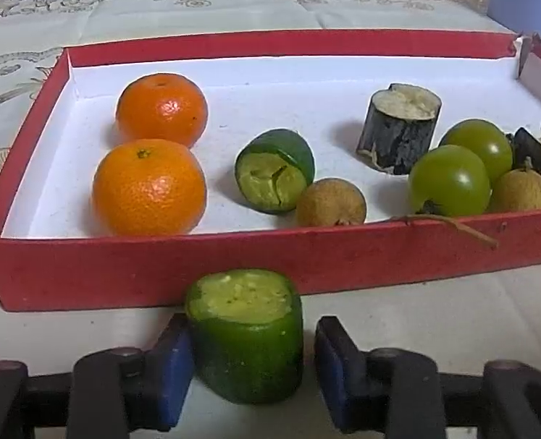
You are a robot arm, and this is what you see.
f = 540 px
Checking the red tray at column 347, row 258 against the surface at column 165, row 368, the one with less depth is the surface at column 165, row 368.
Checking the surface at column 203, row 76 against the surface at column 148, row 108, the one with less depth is the surface at column 148, row 108.
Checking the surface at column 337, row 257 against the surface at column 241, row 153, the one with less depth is the surface at column 337, row 257.
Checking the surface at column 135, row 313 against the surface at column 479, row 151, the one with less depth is the surface at column 135, row 313.
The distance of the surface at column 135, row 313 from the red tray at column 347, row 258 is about 7.5 cm.
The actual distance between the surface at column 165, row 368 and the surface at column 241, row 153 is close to 12.1 cm.
